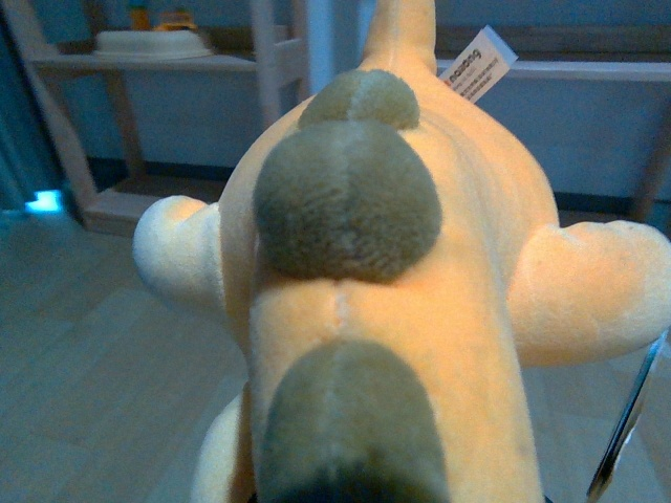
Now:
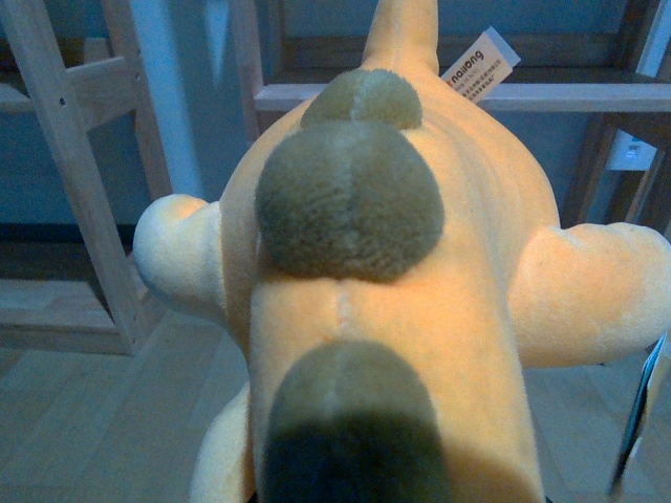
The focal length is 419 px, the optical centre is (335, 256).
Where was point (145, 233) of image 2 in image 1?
[144, 234]
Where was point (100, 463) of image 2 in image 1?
[99, 465]
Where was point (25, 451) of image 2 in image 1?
[24, 452]
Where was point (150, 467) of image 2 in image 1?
[149, 469]
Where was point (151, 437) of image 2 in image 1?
[150, 438]
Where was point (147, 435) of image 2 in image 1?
[146, 436]
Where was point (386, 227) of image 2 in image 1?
moved
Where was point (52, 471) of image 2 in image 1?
[52, 472]
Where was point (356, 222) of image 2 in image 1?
moved
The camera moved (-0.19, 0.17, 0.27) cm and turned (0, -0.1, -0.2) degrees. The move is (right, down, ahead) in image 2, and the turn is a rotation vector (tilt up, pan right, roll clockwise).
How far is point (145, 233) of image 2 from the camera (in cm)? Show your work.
Same point in image 1: (144, 234)
Lens distortion: small
Corrected for the turn = (144, 234) rotated by (0, 0.1, 0.2) degrees = (145, 233)
Parallax in x = 145 − 145 = 0 px, too small to triangulate
Depth by eye ≈ 14.2 cm
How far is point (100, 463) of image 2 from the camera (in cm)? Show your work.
Same point in image 1: (99, 465)
Lens distortion: small
Corrected for the turn = (99, 465) rotated by (0, 0.1, 0.2) degrees = (99, 464)
Parallax in x = 99 − 100 = -1 px, too small to triangulate
Depth by eye ≈ 64.9 cm
